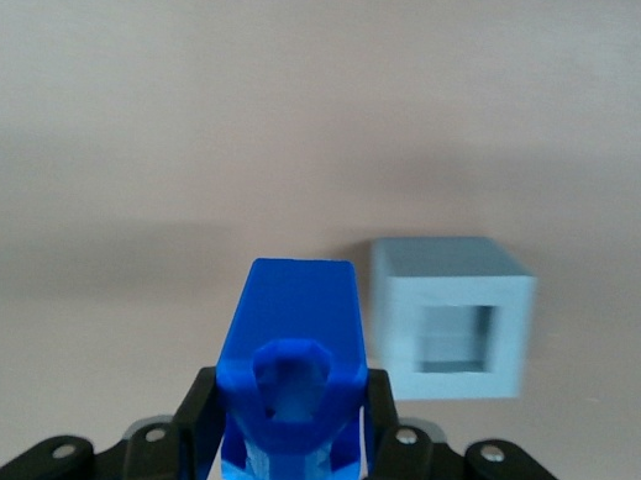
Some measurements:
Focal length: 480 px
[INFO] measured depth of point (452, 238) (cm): 36.6
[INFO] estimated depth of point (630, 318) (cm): 39.7
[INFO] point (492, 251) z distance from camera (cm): 34.1
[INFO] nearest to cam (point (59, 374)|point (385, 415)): point (385, 415)
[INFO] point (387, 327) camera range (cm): 31.3
